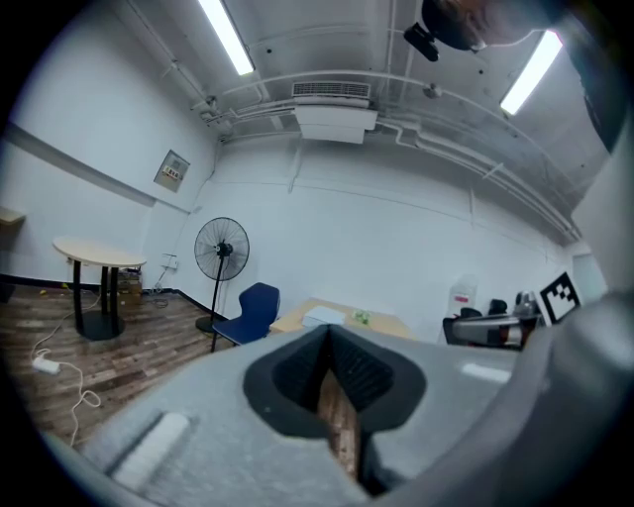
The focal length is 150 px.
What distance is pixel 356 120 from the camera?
1.403m

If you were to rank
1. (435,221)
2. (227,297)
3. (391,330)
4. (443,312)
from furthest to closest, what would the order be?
(227,297)
(435,221)
(443,312)
(391,330)

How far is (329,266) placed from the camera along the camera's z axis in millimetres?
1752

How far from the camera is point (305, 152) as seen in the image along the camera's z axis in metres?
2.071

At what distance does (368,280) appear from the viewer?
1.669 metres

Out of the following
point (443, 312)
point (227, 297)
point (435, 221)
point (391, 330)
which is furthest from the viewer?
point (227, 297)

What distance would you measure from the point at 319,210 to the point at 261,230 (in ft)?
2.754

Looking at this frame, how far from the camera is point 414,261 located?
1.623 metres

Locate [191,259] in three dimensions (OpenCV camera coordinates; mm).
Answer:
(-2204, 139, 2062)

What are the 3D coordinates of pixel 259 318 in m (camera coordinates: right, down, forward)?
(-0.609, 0.648, 1.318)

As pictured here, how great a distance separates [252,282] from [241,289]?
0.205 m

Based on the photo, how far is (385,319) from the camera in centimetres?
137.6

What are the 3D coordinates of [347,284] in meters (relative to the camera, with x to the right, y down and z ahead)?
(0.295, 0.382, 1.694)

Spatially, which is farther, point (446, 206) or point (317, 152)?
point (317, 152)

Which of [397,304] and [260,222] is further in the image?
[260,222]

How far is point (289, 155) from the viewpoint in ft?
6.844

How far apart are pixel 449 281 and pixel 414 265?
0.533 metres

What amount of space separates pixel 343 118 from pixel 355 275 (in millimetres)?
1895

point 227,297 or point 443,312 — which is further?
point 227,297

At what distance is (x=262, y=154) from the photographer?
85.66 inches

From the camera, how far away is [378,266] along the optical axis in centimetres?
167.6

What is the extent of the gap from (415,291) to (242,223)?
247.8 cm

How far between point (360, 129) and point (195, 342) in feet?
10.295
